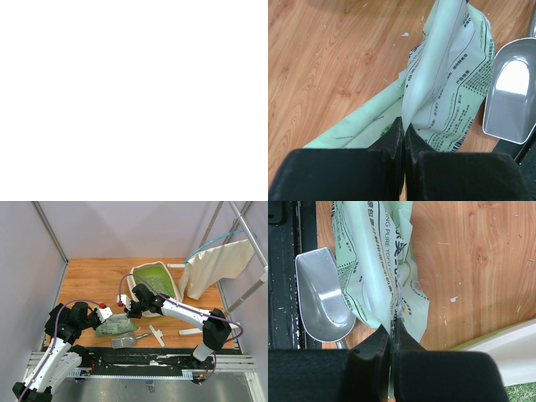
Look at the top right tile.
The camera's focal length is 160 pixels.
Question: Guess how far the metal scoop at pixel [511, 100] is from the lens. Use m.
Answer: The depth is 0.238m.

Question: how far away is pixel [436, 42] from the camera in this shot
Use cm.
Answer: 10.9cm.

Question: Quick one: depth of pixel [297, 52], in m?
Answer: Roughly 0.380m from the viewpoint.

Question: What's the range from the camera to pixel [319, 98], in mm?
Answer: Roughly 356mm from the viewpoint.

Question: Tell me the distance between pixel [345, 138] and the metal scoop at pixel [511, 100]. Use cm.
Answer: Around 23.3cm, point to point.

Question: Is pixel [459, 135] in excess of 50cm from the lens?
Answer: No

